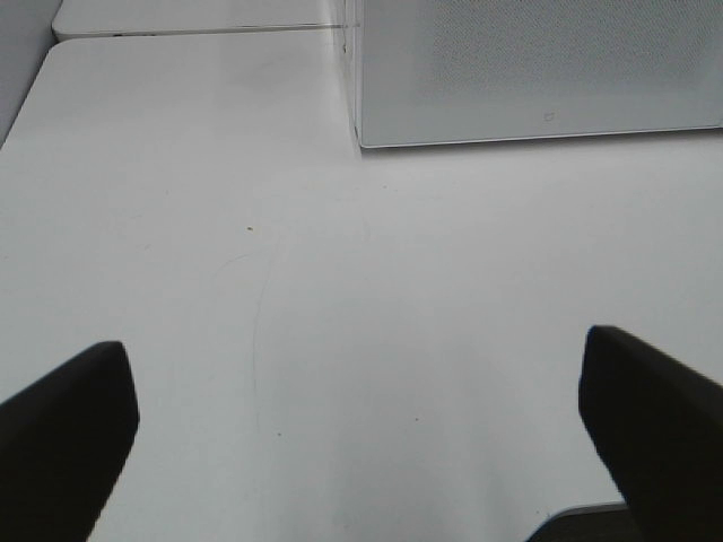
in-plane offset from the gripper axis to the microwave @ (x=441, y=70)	Right 7.1 cm and up 4.5 cm.
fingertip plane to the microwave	36.9 cm.
